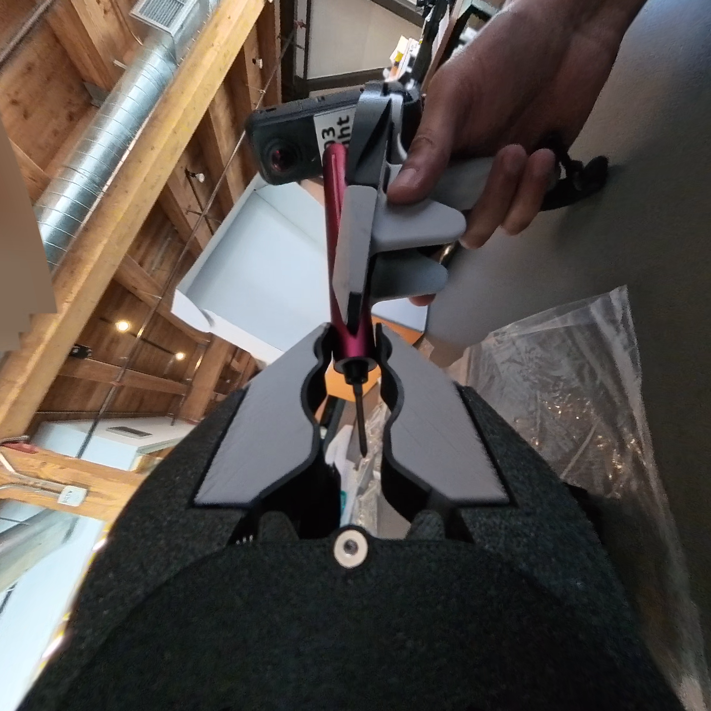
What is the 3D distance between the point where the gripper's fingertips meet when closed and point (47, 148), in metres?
3.793

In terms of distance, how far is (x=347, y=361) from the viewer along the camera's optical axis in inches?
5.22

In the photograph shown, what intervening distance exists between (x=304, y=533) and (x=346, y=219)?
5.21 inches

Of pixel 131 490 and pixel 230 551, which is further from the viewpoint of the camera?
pixel 131 490

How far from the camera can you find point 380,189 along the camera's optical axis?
0.474 feet

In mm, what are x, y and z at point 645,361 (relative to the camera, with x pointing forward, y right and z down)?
(120, 117, 2)

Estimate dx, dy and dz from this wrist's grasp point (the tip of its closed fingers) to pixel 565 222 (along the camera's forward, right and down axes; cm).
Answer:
(4.1, 13.6, -7.2)

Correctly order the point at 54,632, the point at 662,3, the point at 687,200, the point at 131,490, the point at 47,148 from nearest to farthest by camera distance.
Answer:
the point at 687,200 → the point at 662,3 → the point at 131,490 → the point at 47,148 → the point at 54,632

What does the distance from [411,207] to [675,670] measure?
7.23 inches

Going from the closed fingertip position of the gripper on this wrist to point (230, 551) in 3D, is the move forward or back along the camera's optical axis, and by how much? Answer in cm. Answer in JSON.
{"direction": "back", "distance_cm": 10.2}

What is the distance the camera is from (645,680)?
41 millimetres

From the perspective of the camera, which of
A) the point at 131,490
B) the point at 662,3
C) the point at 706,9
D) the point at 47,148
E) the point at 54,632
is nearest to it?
the point at 706,9

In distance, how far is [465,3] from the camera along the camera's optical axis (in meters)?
1.620

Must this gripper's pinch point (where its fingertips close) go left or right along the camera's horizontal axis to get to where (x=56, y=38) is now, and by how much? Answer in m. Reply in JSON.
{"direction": "left", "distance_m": 2.251}

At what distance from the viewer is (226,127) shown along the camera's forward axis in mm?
4720

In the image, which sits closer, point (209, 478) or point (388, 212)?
point (209, 478)

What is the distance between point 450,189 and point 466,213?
0.020 m

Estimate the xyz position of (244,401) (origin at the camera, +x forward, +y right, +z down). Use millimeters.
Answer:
(88, -33, 14)

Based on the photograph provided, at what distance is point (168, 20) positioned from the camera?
239.5 centimetres

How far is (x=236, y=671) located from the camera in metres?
0.039

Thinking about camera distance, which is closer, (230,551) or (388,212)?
(230,551)

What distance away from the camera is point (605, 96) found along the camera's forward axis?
0.648ft

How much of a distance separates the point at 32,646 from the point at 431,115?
5031 millimetres

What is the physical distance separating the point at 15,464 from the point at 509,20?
3323 mm

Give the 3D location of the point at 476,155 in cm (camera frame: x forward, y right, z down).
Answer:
(17.6, 7.1, -11.8)

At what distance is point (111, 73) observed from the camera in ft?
7.955

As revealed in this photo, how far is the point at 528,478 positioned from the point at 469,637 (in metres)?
0.036
